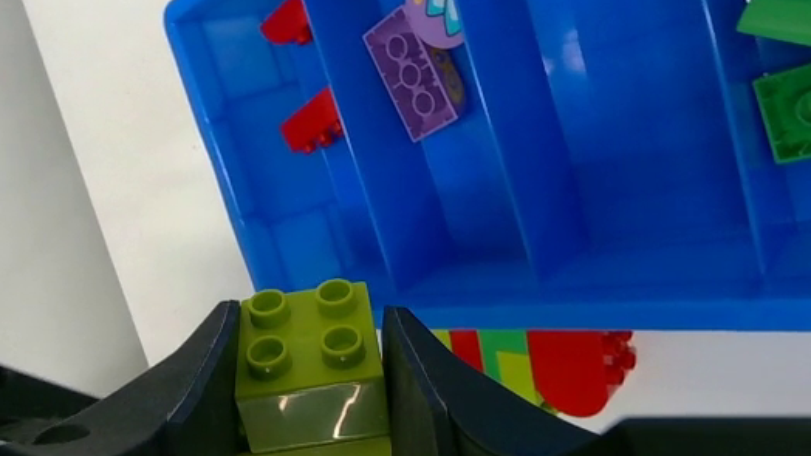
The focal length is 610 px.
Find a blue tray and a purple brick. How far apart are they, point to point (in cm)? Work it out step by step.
Blue tray: at (605, 190), depth ≈ 28.4 cm
Purple brick: at (420, 78), depth ≈ 31.0 cm
Offset across the image ≈ 10.2 cm
Depth offset = 31.0 − 28.4 = 2.6 cm
Distance = √(offset across the image² + depth offset²) = √(10.2² + 2.6²) = 10.5 cm
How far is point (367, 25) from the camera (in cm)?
32.9
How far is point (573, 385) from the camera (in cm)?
29.9
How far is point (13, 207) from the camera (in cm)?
72.7
